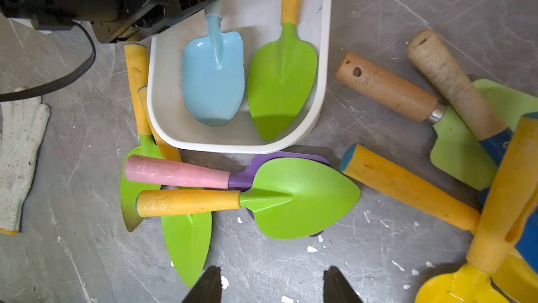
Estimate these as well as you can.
What's the distance to the green shovel at <301, 196> from the camera position? (in mm) Return JSON. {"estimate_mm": 207}
Find the depth of the pink handle. (in mm) Return JSON. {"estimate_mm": 210}
Check the length of the pink handle. (in mm) Return JSON. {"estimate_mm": 102}
